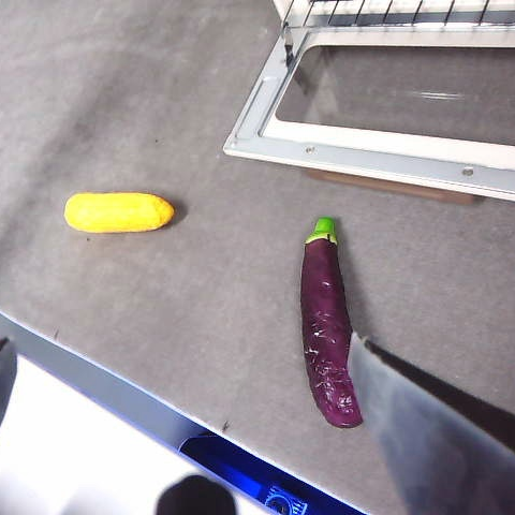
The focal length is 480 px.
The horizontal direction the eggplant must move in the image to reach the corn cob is left.
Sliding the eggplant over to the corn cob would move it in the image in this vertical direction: up.
